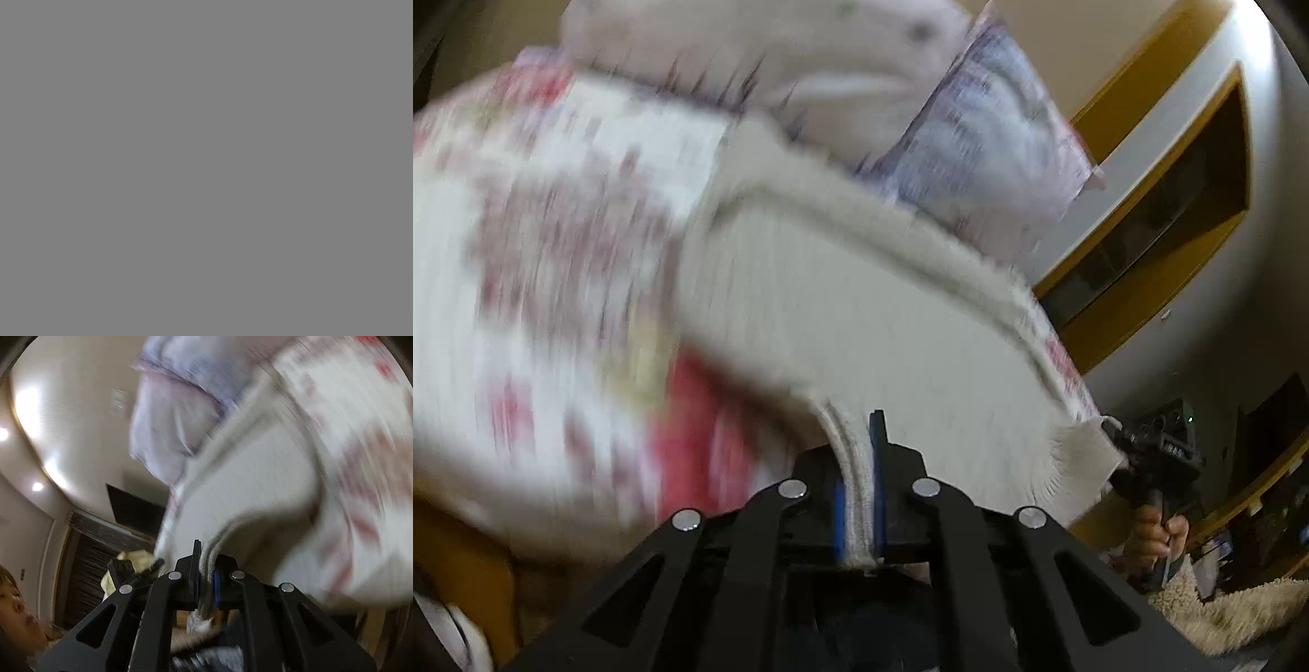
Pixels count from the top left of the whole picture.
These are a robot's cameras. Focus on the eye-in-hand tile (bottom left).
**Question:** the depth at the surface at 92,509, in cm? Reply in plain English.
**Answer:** In camera coordinates, the surface at 92,509 has a depth of 187.2 centimetres.

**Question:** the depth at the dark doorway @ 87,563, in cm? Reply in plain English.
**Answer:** In camera coordinates, the dark doorway @ 87,563 has a depth of 225.8 centimetres.

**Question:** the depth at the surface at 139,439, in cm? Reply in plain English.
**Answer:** In camera coordinates, the surface at 139,439 has a depth of 49.7 centimetres.

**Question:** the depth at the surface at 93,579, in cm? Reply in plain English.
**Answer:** In camera coordinates, the surface at 93,579 has a depth of 224.2 centimetres.

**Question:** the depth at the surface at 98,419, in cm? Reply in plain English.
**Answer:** In camera coordinates, the surface at 98,419 has a depth of 54.7 centimetres.

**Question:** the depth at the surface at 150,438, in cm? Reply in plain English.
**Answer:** In camera coordinates, the surface at 150,438 has a depth of 47.5 centimetres.

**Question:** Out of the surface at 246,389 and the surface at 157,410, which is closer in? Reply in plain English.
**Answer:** Comparing the surface at 246,389 and the surface at 157,410, the smaller distance from the camera belongs to the surface at 246,389.

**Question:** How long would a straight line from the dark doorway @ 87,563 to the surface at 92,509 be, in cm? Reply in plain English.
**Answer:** The segment joining the dark doorway @ 87,563 and the surface at 92,509 has a length of 129.2 centimetres.

